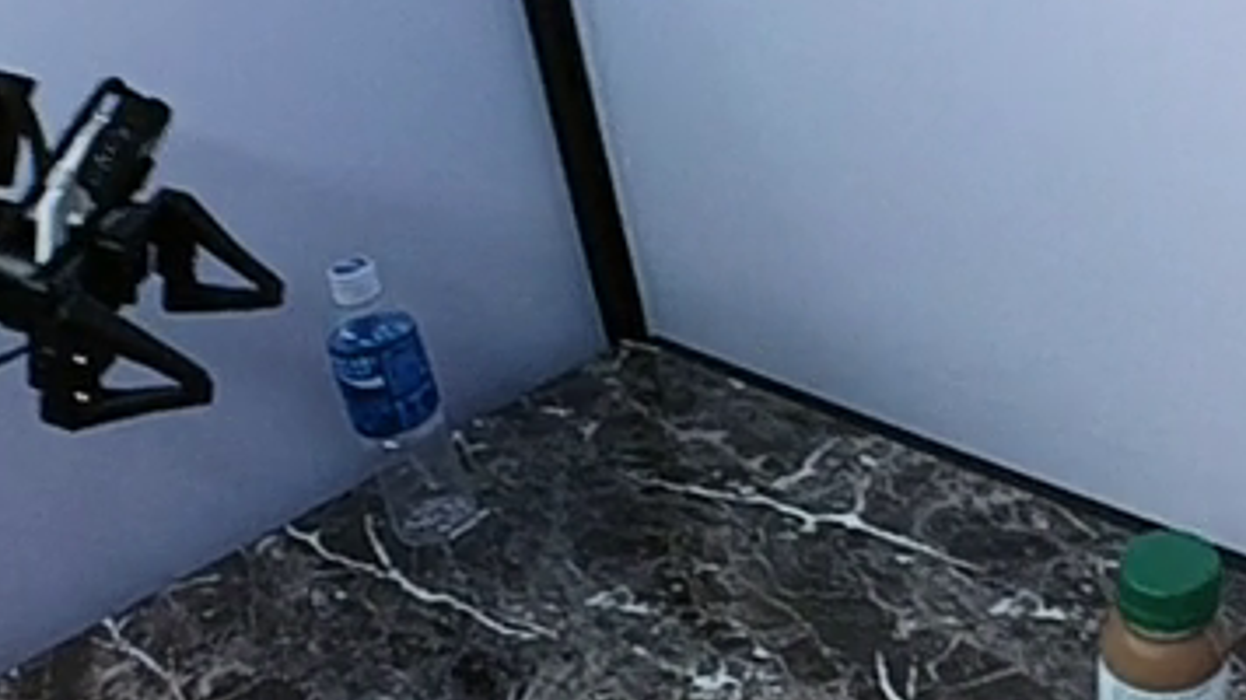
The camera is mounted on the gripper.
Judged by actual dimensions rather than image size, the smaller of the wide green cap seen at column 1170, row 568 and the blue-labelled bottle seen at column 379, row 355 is the wide green cap.
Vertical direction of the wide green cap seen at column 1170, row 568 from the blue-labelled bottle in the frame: down
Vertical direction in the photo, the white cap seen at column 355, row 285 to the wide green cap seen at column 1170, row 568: down.
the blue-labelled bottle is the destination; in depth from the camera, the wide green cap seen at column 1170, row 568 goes farther
